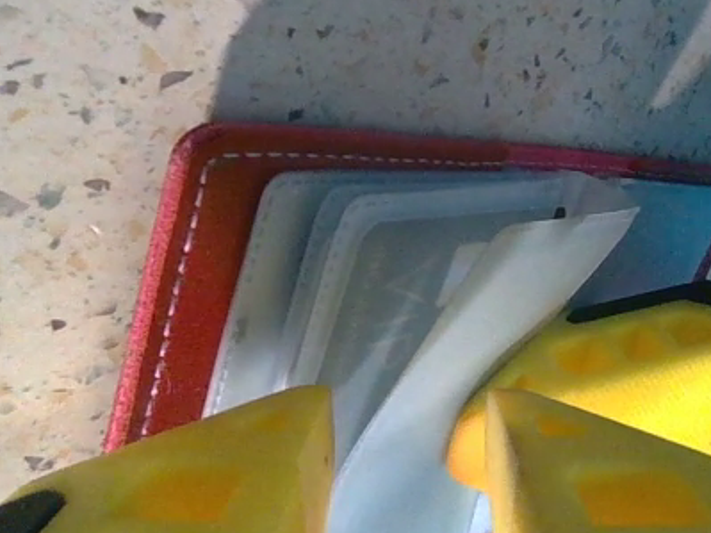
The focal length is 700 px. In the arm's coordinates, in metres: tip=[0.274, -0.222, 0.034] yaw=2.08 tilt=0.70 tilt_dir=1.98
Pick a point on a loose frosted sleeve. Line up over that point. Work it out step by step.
Loose frosted sleeve: at (449, 359)
Going straight down, the gripper lands at: (350, 367)
Offset right in the picture ≈ 0.020 m
Offset up in the picture ≈ -0.011 m
Picture right, in the arm's axes = (cos(yaw), sin(yaw)) = (cos(2.08), sin(2.08)) = (-0.487, 0.873)
Picture up, in the arm's axes = (-sin(yaw), cos(yaw)) = (-0.873, -0.487)
Move = offset right × picture right + offset up × picture up = 0.020 × (-0.487, 0.873) + (-0.011) × (-0.873, -0.487) = (0.000, 0.023) m
Goal = tip + move = (0.274, -0.222) + (0.000, 0.023) = (0.274, -0.199) m
Distance to move = √(0.000² + 0.023²) = 0.023 m
Lined up to begin with (within 0.02 m)? 0.023 ≥ 0.02, so no
